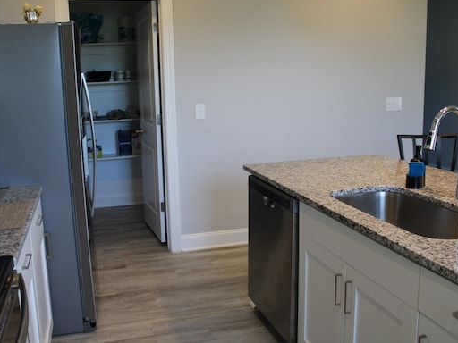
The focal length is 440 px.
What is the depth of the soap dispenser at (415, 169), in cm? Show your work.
Edge pixels: (417, 145), (415, 189)
Physical span ≈ 19.5 cm
Span in the image = sqrt((417 - 415)^2 + (189 - 145)^2) = 44 px
Depth = focal length * physical span / span in the image = 440 * 19.5 / 44 = 195.0 cm
